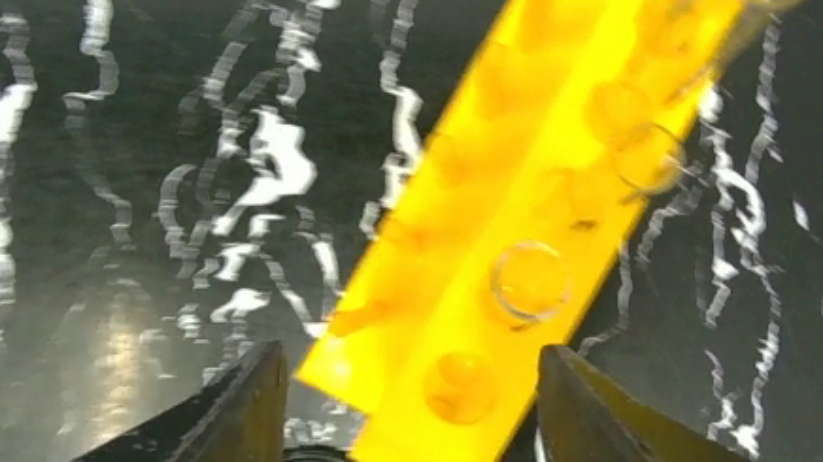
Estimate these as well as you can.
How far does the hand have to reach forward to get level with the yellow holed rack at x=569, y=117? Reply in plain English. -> Along the gripper's pointing direction, the yellow holed rack lies ahead of the fingertips by 3.8 inches.
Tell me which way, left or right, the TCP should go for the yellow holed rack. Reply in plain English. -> Aligning the TCP with the yellow holed rack requires a shift to the right.
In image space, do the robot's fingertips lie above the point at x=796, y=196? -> No.
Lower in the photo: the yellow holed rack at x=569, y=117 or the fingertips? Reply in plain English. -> The fingertips are lower in the photo.
